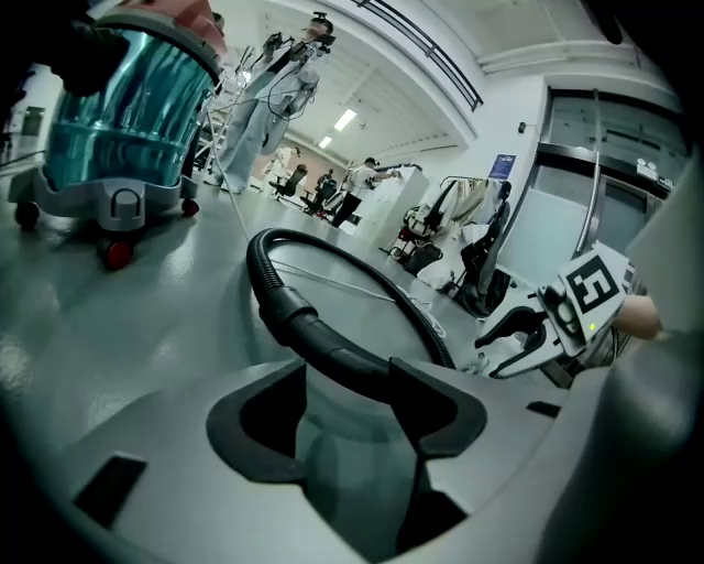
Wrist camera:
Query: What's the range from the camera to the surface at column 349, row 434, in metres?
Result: 0.136 metres
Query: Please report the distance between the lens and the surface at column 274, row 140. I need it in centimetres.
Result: 112.6 centimetres
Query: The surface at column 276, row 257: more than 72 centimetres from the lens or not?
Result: no
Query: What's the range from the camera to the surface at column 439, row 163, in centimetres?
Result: 262.0 centimetres
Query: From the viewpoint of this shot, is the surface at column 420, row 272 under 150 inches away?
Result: yes
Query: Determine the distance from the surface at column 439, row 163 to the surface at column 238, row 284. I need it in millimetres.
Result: 3764 millimetres
